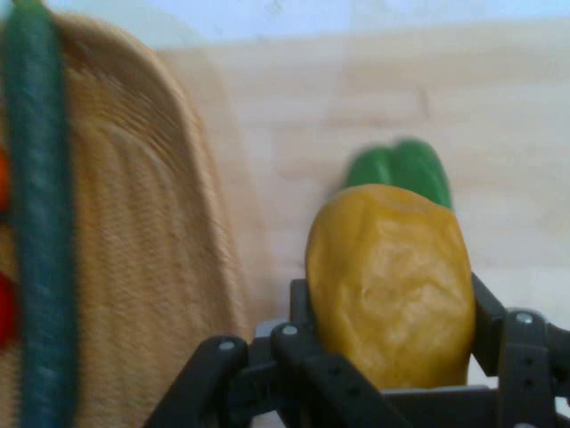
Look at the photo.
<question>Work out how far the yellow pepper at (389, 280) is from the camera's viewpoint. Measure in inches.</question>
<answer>6 inches.</answer>
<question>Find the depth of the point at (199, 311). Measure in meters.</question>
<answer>The point at (199, 311) sits about 0.35 meters away.</answer>
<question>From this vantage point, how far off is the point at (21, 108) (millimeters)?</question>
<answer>323 millimeters, roughly.</answer>
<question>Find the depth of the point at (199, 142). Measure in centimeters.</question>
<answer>31 centimeters.</answer>
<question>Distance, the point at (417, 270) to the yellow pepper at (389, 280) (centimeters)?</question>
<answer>Around 1 centimeter.</answer>
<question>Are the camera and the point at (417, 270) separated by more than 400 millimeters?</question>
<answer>nope</answer>
